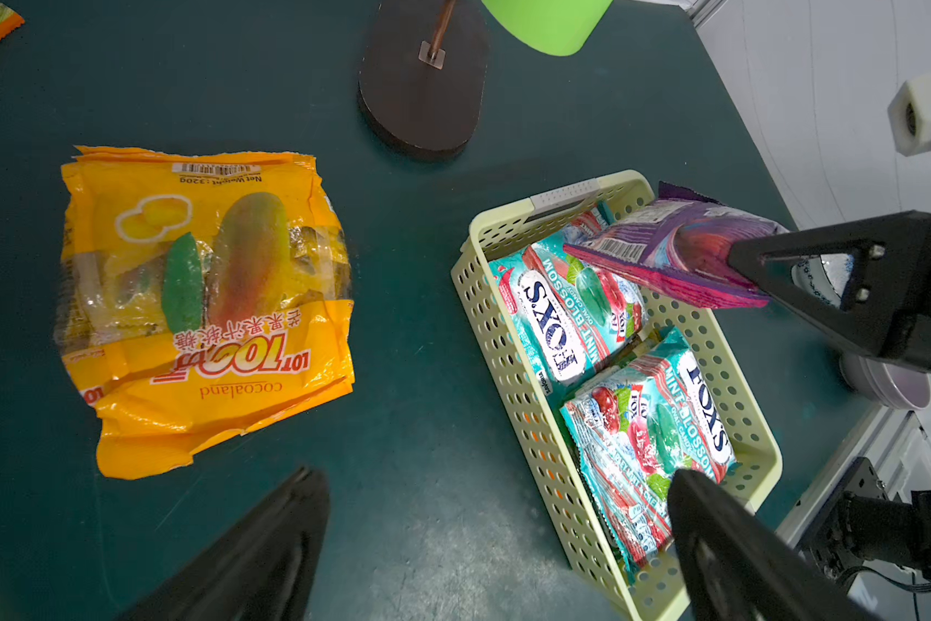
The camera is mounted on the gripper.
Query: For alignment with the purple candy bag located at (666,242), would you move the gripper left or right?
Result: For the purple candy bag located at (666,242), it's right.
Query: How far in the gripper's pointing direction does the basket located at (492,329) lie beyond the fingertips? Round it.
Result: 0.18m forward.
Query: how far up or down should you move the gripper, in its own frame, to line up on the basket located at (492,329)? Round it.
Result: In the gripper's own frame, the vertical correction needed to align with the basket located at (492,329) is 0.08m down.
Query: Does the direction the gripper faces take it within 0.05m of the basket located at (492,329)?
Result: No.
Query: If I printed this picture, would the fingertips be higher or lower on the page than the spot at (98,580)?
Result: In the picture, the fingertips appear higher than the spot at (98,580).
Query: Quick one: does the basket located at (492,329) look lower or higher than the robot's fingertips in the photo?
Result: The basket located at (492,329) is higher in the photo.
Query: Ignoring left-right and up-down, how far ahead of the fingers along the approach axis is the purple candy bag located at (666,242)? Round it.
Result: Still 0.17m.
